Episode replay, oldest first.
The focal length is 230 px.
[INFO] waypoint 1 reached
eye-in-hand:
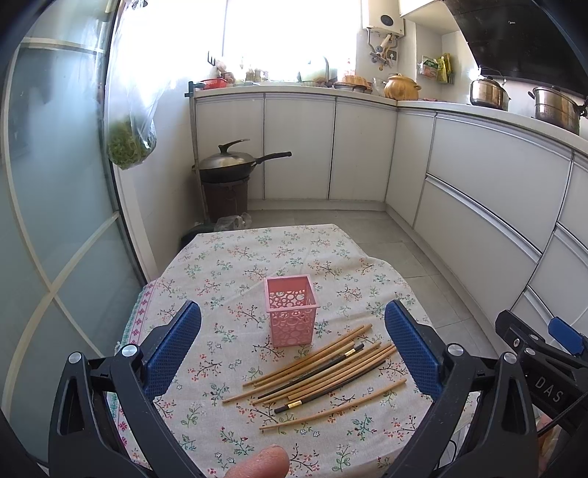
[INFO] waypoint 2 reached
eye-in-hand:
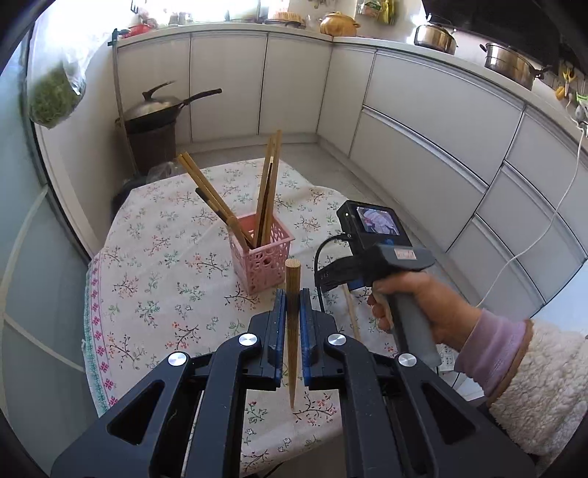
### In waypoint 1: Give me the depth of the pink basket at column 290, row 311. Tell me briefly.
Approximately 12.4 inches.

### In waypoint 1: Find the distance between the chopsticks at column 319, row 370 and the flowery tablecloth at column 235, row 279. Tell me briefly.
Looks like 10.9 inches.

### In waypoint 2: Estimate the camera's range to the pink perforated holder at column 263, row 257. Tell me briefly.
Estimated at 11.9 inches.

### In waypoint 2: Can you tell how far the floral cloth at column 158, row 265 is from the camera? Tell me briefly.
Somewhere near 14.2 inches.

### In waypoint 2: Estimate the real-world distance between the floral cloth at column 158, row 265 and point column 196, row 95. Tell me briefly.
29.8 inches or so.

